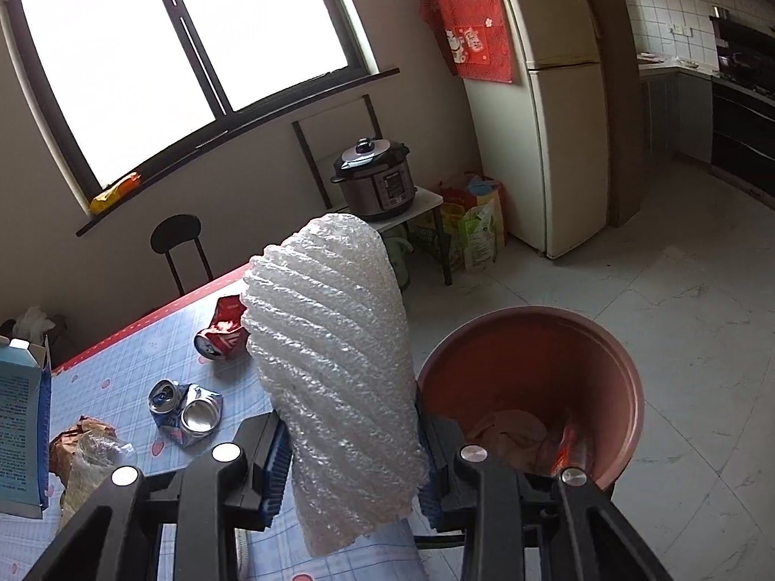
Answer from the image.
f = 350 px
Q1. If this scene were split into depth-ordered layers for compositing, would the layer for the white ribbed foam sleeve at (x=324, y=319) sit above the layer for the crushed red can at (x=224, y=337)?
A1. yes

Q2. After exchanging the positions of the crushed red can at (x=224, y=337) and the white ribbed foam sleeve at (x=324, y=319), would the camera see the white ribbed foam sleeve at (x=324, y=319) as the nearer of the two?
A2. no

Q3. To find the crushed red can at (x=224, y=337) in a copy of this photo flipped top-to-bottom, should you look on the right or left?
A3. left

